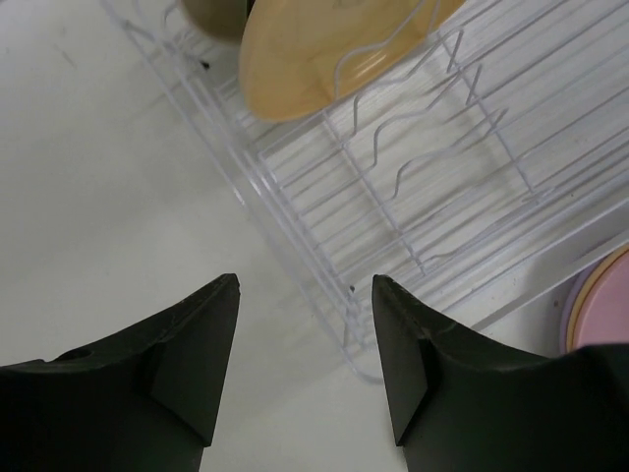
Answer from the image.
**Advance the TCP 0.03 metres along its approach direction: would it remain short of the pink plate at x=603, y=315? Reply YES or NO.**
YES.

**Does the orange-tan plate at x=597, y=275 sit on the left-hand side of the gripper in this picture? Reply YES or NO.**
NO.

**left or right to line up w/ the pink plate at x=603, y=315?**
Right.

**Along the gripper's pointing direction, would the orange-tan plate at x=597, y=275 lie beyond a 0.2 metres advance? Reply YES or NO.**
NO.

